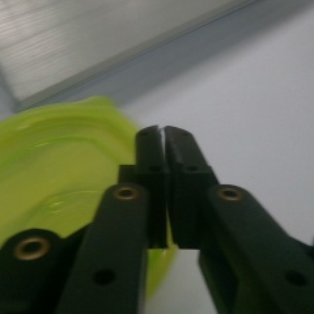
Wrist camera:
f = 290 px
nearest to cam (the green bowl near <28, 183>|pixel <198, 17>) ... the green bowl near <28, 183>
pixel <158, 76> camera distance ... 24.6 centimeters
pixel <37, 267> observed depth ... 5.5 centimeters
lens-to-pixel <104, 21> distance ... 25.9 centimeters
